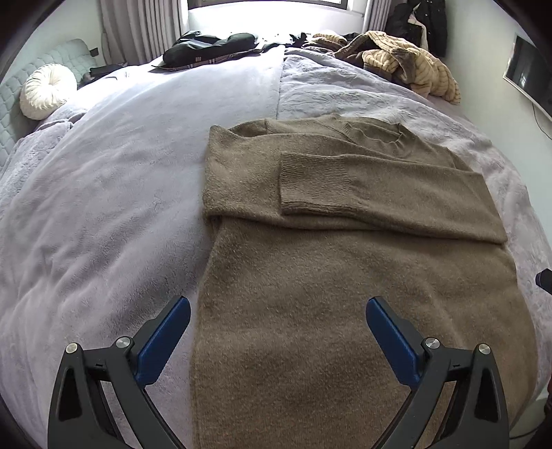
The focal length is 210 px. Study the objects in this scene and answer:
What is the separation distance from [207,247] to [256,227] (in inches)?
1.82

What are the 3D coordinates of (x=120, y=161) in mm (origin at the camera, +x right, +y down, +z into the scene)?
(-217, -102, 222)

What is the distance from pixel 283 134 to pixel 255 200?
121mm

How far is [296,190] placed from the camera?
20.2 cm

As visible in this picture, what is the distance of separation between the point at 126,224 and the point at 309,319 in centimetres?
19.4

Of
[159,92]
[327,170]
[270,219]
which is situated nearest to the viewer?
[270,219]

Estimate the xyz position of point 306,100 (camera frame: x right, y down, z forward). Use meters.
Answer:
(0.052, -0.245, 0.329)

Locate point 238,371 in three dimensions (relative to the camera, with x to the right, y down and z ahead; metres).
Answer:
(-0.026, 0.087, 0.116)

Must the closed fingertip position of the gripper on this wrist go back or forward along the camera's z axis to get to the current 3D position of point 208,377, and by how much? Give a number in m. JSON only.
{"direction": "back", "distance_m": 0.020}

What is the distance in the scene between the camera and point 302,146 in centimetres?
23.6

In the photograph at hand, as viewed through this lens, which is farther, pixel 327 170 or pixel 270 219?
pixel 327 170

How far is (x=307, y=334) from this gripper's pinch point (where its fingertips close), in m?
0.041

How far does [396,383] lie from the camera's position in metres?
0.113

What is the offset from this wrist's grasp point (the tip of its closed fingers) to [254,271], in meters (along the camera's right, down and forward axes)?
(-0.018, -0.007, 0.031)

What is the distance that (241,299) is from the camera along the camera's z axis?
149 millimetres

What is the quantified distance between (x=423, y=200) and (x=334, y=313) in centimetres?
18.0

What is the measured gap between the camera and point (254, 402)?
0.106 meters

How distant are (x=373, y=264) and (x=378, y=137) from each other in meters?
0.222

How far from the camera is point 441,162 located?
26.6 centimetres

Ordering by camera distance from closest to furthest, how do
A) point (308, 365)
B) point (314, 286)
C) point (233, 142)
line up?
1. point (308, 365)
2. point (314, 286)
3. point (233, 142)

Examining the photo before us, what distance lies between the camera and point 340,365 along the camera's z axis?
0.124 meters

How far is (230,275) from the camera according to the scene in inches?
6.14

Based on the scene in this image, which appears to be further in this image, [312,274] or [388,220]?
[388,220]

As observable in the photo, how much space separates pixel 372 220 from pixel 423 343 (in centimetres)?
14.0

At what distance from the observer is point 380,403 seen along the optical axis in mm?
105

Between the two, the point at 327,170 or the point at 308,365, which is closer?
the point at 308,365

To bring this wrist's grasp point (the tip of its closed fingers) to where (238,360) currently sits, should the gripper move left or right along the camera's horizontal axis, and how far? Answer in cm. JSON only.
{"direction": "left", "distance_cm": 2.5}
